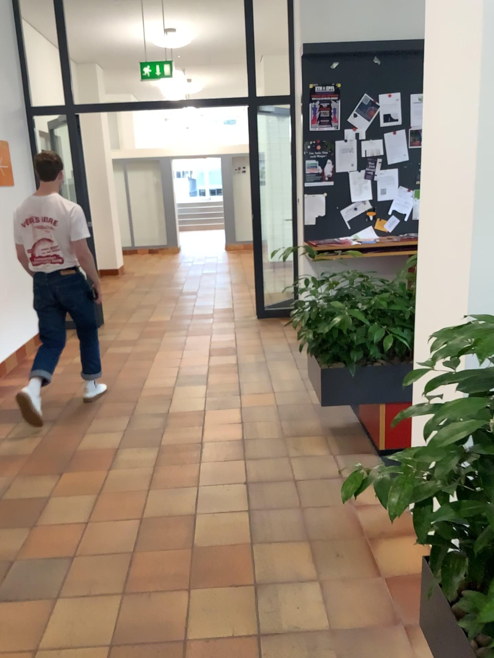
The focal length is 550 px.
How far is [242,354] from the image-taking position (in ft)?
16.2

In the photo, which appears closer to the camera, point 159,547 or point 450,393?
point 450,393

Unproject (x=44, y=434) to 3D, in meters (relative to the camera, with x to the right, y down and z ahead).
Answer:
(-1.28, 0.72, 3.51)

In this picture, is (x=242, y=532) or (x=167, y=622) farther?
(x=242, y=532)

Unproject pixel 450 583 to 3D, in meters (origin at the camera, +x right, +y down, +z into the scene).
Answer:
(0.43, 0.55, 1.16)

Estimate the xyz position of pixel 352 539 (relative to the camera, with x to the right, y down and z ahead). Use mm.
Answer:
(454, 929, 2350)

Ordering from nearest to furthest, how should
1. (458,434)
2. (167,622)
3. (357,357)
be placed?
(458,434) → (167,622) → (357,357)

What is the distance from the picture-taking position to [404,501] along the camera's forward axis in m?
1.14

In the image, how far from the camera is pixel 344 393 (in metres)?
2.98

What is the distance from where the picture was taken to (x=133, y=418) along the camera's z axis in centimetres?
368

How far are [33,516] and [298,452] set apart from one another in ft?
4.65

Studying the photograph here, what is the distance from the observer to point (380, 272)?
10.7 ft

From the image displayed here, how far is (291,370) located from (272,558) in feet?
7.67

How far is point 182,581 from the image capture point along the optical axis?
215cm

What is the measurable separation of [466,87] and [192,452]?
2312mm

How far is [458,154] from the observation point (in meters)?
1.78

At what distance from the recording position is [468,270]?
1.77m

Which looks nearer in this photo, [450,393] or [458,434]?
[458,434]

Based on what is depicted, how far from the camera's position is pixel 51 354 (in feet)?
13.0

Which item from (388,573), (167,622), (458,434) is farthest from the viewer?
(388,573)

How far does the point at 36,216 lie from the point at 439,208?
103 inches

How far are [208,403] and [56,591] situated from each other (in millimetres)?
1875

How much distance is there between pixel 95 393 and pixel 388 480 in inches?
126
